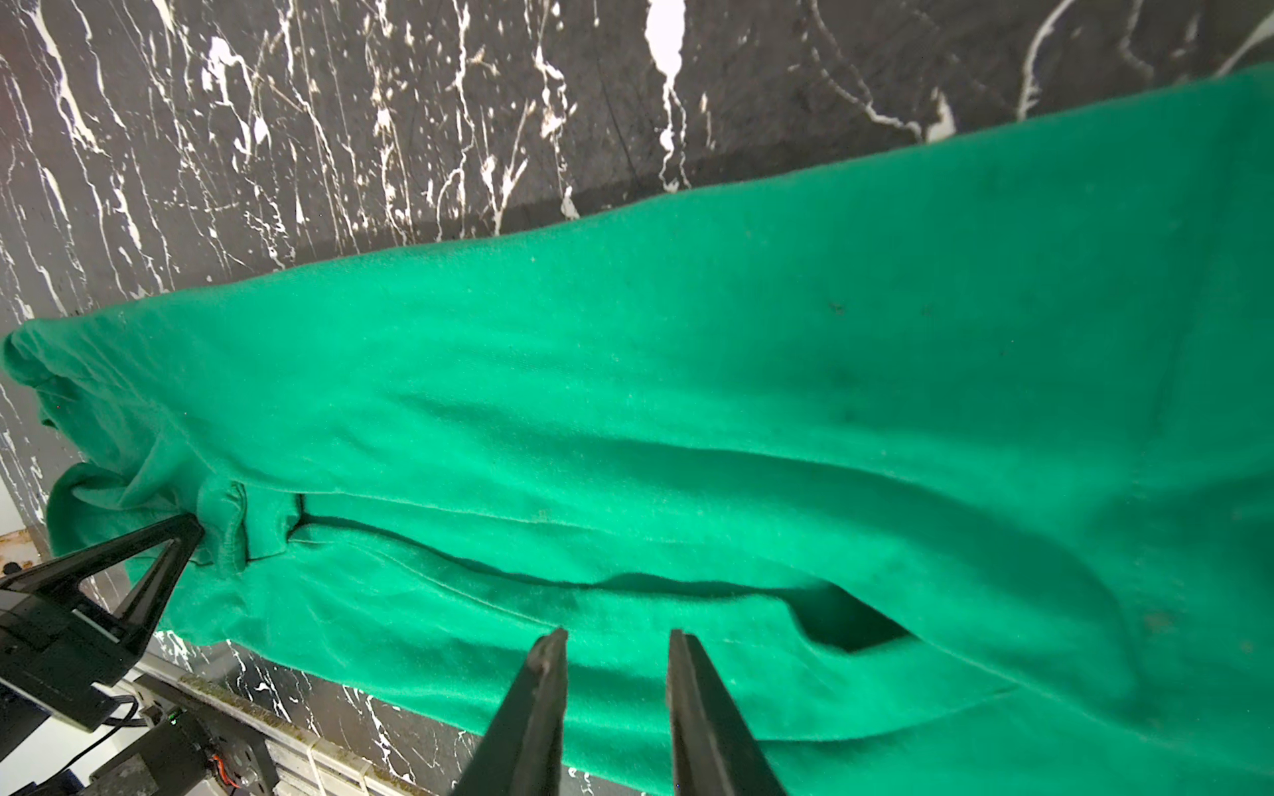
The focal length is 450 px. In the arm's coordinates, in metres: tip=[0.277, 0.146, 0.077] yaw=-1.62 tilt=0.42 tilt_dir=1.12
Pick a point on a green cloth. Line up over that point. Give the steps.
Green cloth: pixel (860, 418)
Where the gripper would land: (689, 515)
Gap right in the picture ≈ 0.046 m
Gap up in the picture ≈ 0.036 m
Picture right, in the arm's axes = (cos(yaw), sin(yaw)) = (cos(-1.62), sin(-1.62)) = (-0.049, -0.999)
Picture up, in the arm's axes = (-sin(yaw), cos(yaw)) = (0.999, -0.049)
Move = gap right · picture right + gap up · picture up = 0.046 · (-0.049, -0.999) + 0.036 · (0.999, -0.049) = (0.034, -0.048) m
Goal = tip + move = (0.277, 0.146) + (0.034, -0.048) = (0.311, 0.098) m
Distance to move = √(0.034² + (-0.048)²) = 0.059 m
Lined up already (within 0.02 m)? 0.059 ≥ 0.02, so no
